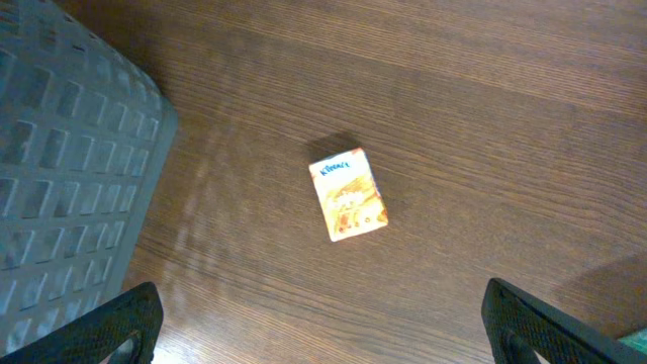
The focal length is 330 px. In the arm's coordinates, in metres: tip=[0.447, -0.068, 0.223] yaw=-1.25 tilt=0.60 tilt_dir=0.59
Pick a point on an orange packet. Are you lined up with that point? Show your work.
Orange packet: pixel (349, 195)
Where the gripper would land if it went straight down: (365, 244)
Offset right in the image ≈ -0.012 m
Offset up in the image ≈ 0.045 m
Image right, in the arm's axes = (cos(yaw), sin(yaw)) = (cos(-1.25), sin(-1.25)) = (0.315, -0.949)
Image up, in the arm's axes = (-sin(yaw), cos(yaw)) = (0.949, 0.315)
Move = offset right × image right + offset up × image up = -0.012 × (0.315, -0.949) + 0.045 × (0.949, 0.315) = (0.039, 0.026) m
New position = tip + move = (0.447, -0.068) + (0.039, 0.026) = (0.486, -0.042) m
Length of the move = √(0.039² + 0.026²) = 0.047 m
Lined up (within 0.02 m)? 0.047 ≥ 0.02, so no
